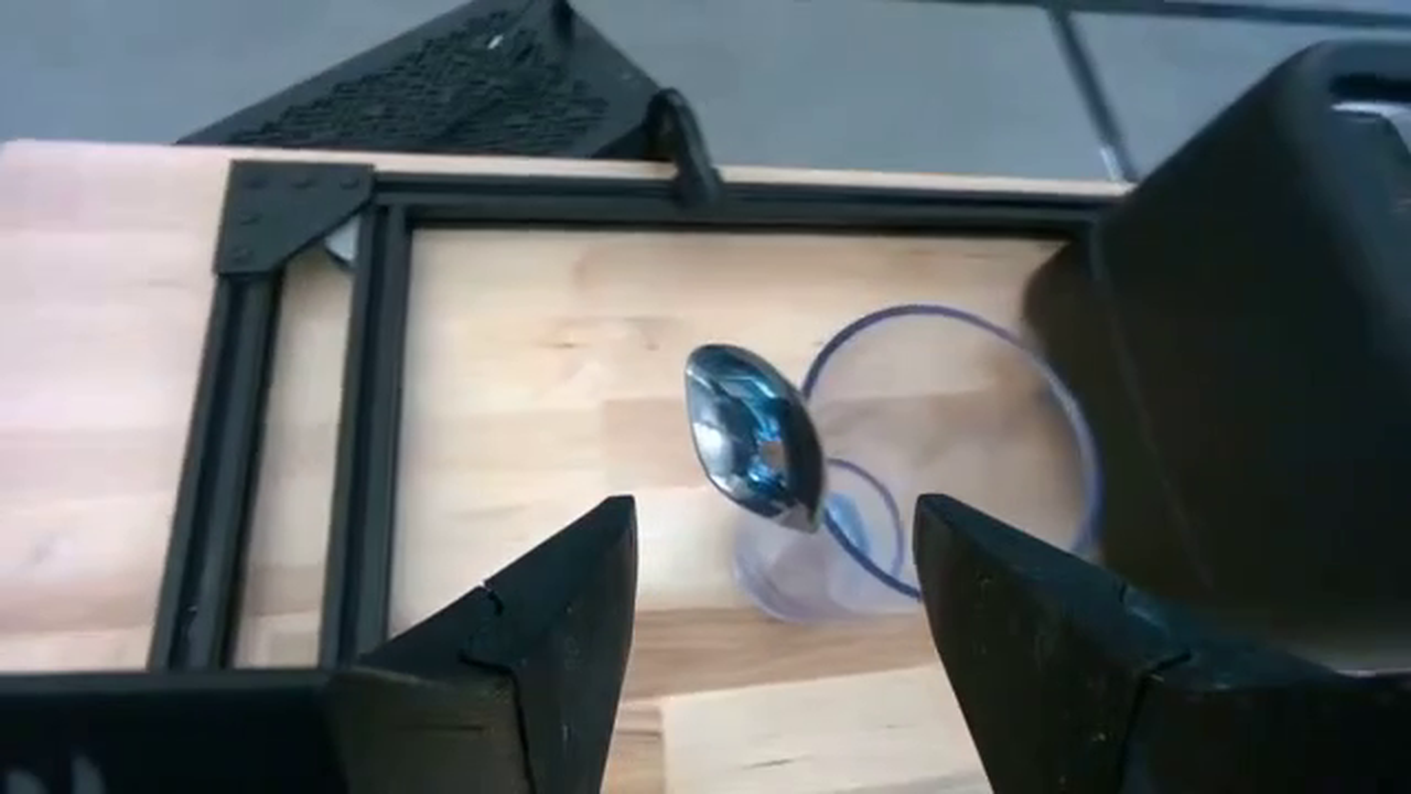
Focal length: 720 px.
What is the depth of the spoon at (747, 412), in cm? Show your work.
Actual span ≈ 4.4 cm
Edge pixels: (729, 348), (779, 524)
Span in the image = √((779 - 729)² + (524 - 348)²) = 183 px
Depth = focal length × actual span / span in the image = 720 × 4.4 / 183 = 17.3 cm
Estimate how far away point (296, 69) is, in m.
1.30
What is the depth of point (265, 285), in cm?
30.9
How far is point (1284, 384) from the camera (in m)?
0.26
